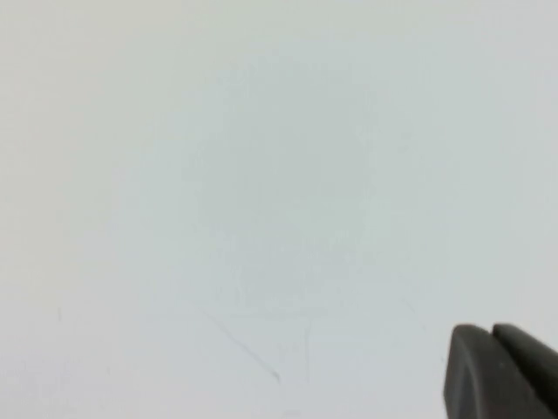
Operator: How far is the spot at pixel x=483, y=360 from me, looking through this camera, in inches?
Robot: 3.7
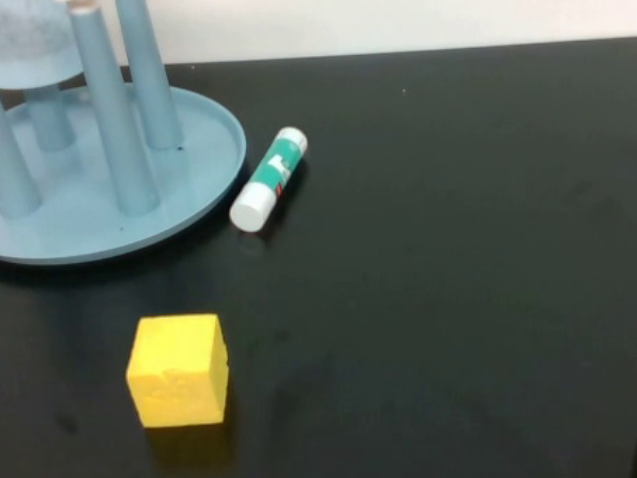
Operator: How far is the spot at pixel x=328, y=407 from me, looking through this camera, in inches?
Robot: 14.3
